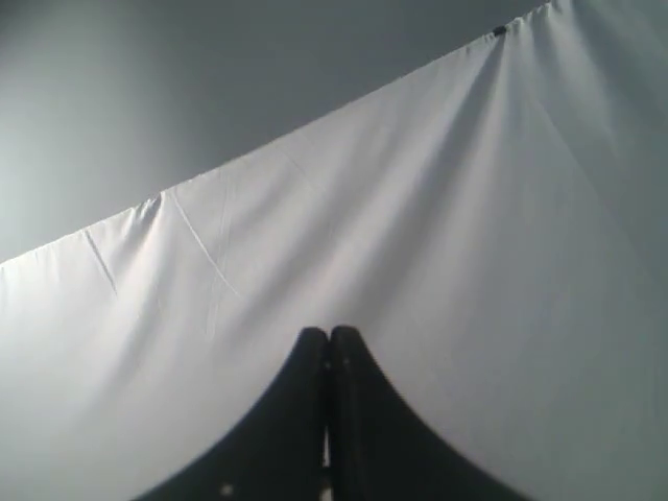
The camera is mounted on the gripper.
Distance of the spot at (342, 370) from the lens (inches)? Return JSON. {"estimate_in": 3.7}
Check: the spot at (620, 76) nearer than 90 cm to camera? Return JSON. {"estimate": true}
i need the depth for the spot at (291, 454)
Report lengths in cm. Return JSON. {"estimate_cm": 6.8}
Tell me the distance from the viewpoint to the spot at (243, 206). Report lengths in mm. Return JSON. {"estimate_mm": 552}
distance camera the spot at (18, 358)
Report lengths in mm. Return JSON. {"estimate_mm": 594}
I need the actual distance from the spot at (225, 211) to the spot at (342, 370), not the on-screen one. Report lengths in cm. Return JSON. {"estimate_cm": 48.1}
